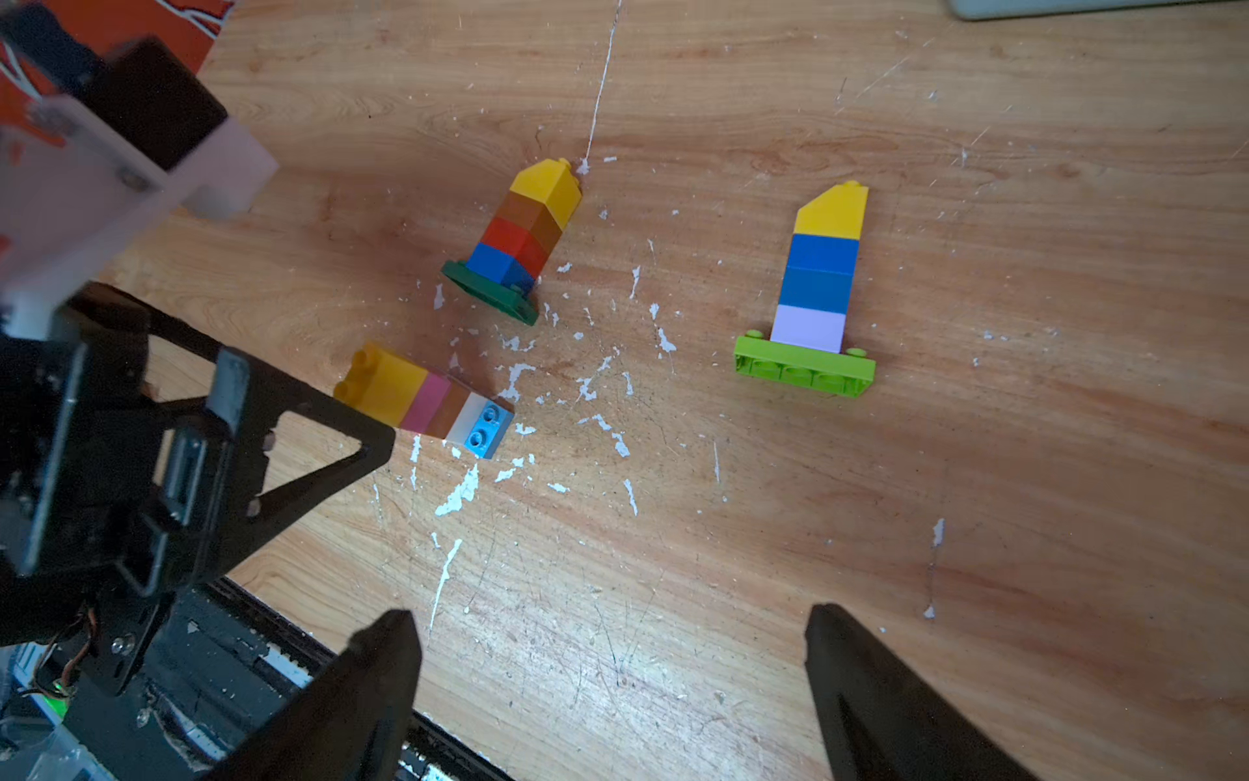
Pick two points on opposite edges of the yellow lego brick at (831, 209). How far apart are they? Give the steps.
Real size ≈ 2.7 cm
Opposite edges: (828, 236), (834, 186)
Size in the image = √((834 − 828)² + (236 − 186)²) = 50 px
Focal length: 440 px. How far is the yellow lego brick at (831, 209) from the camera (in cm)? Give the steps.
Distance from the camera = focal length × real size / size in the image = 440 × 2.7 / 50 = 23.8 cm
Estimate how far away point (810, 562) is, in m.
0.217
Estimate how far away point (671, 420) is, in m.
0.256
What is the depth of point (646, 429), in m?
0.259
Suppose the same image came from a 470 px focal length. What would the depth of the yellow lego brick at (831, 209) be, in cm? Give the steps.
Distance from the camera = focal length × real size / size in the image = 470 × 2.7 / 50 = 25.4 cm
